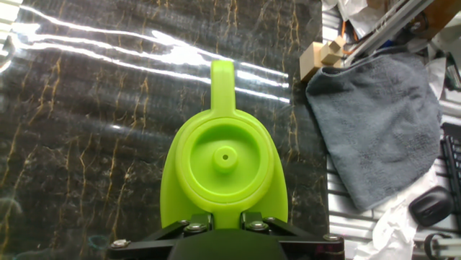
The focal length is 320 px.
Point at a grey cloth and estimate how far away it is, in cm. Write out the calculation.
Position in the image: (373, 102)
Endpoints: (358, 63), (407, 185)
Size in the image = √((407 − 358)² + (185 − 63)²) = 131 px
Physical size ≈ 27.1 cm
Distance = focal length × physical size / size in the image = 320 × 27.1 / 131 = 66.2 cm
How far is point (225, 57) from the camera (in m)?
0.668
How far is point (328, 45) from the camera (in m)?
0.634
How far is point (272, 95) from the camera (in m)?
0.668
